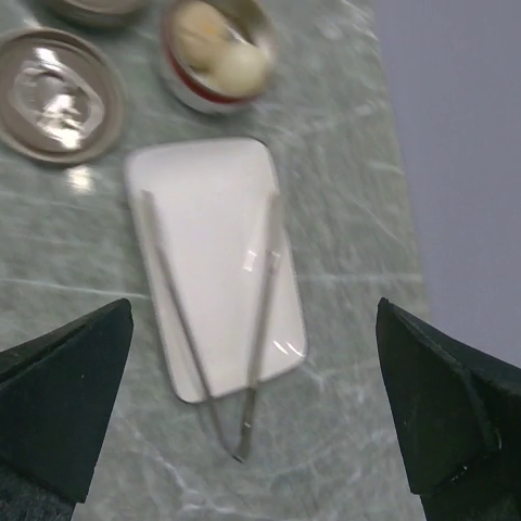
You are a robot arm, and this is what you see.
<question>How far to the left or right of where the gripper is pointing is the round brown lid located at (52, 89), in cm? Write numbers in words.</question>
<answer>left: nineteen centimetres</answer>
